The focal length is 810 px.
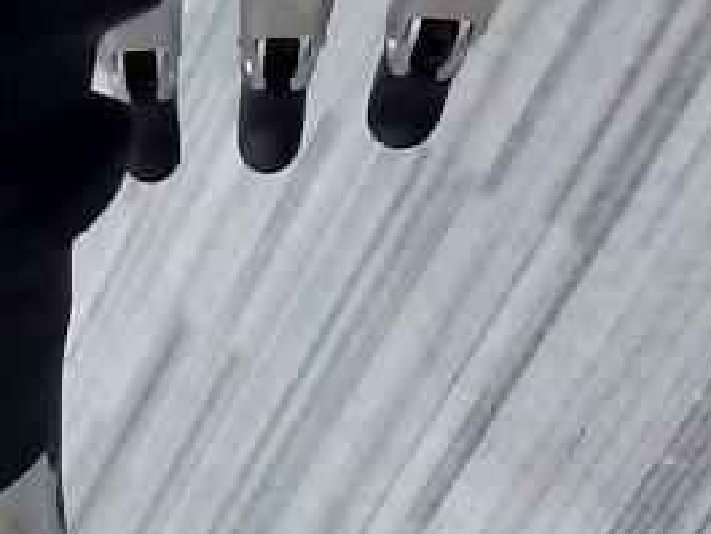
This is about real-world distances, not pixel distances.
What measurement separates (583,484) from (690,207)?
194mm

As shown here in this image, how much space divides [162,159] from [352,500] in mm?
516

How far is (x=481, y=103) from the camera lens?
67.0 cm

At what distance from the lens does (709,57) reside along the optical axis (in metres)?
0.618

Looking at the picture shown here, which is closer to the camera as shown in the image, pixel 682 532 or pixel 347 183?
pixel 682 532

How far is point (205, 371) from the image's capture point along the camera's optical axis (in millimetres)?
718

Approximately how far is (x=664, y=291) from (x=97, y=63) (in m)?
0.520

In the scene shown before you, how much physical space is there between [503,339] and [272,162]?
1.495ft

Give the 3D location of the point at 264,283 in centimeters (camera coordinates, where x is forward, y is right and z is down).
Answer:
(71.1, -7.9, 1.4)

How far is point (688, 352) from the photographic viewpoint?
58.3cm

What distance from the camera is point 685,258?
0.596 m

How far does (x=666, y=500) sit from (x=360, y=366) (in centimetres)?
22.0

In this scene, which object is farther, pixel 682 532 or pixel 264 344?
pixel 264 344

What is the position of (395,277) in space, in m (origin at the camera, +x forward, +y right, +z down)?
(0.665, 0.029, 0.009)

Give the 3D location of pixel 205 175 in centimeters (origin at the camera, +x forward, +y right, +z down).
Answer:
(76.3, -14.1, -8.7)

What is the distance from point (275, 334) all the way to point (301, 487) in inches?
5.13

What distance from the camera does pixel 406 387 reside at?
64.3 cm

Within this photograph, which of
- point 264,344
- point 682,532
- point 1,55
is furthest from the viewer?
point 264,344

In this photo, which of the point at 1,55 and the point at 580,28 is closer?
the point at 1,55

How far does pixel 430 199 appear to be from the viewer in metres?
0.668

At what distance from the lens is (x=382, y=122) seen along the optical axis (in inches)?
7.17

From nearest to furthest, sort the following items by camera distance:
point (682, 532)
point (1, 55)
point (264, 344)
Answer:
point (1, 55) → point (682, 532) → point (264, 344)

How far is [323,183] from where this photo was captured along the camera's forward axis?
710 mm
